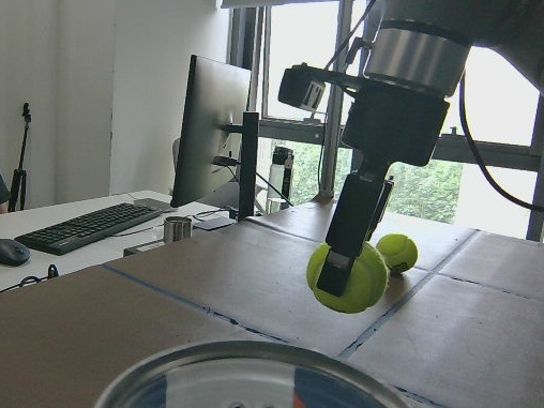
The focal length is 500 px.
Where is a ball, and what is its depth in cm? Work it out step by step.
Location: (397, 250)
Edges: (389, 234), (408, 268)
Size in the image = sqrt((408 - 389)^2 + (268 - 234)^2) = 39 px
Actual size ≈ 6.1 cm
Distance = focal length * actual size / size in the image = 500 * 6.1 / 39 = 78.2 cm
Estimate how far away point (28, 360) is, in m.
0.506
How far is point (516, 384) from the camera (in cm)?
51.7
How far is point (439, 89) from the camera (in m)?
0.349
